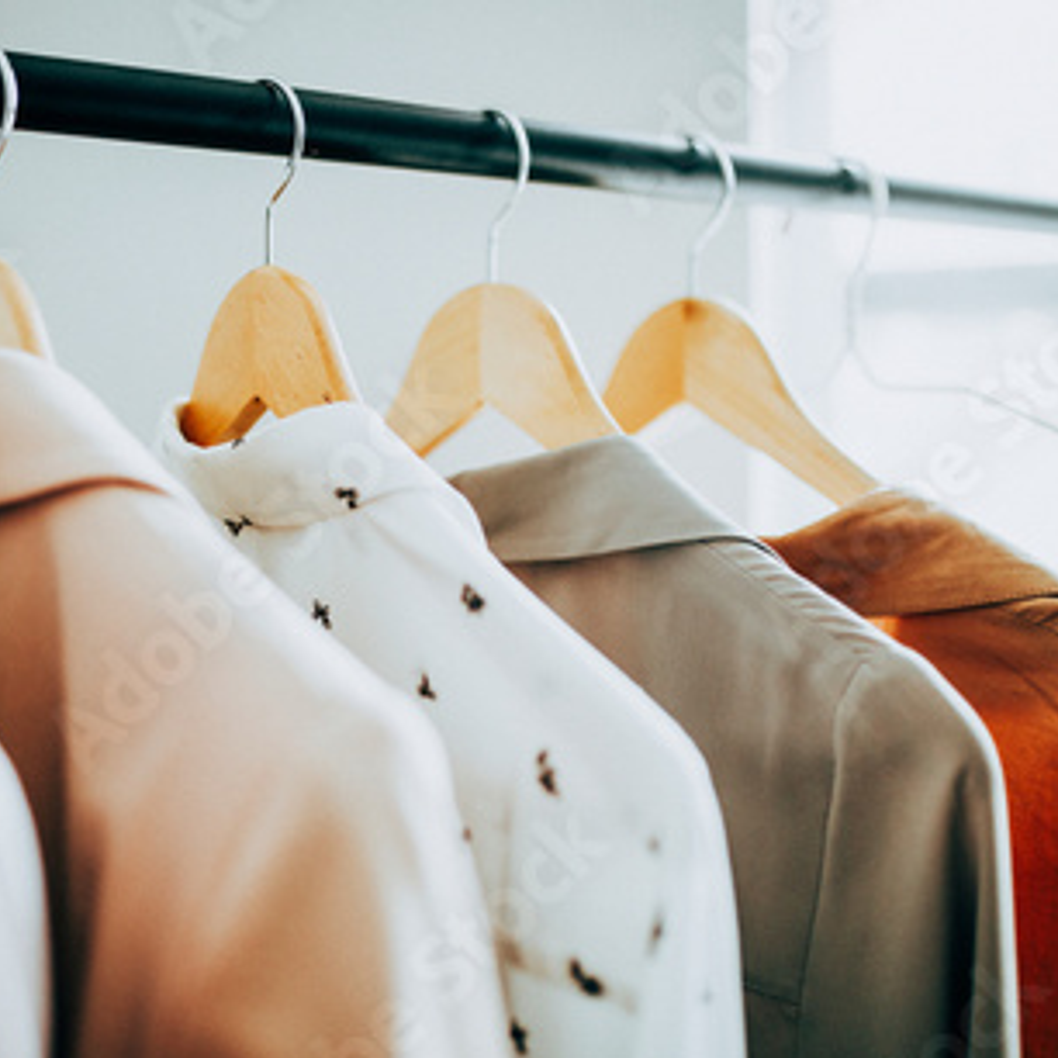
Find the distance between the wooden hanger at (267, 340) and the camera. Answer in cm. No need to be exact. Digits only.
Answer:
68
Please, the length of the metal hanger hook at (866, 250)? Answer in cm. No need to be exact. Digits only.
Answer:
9
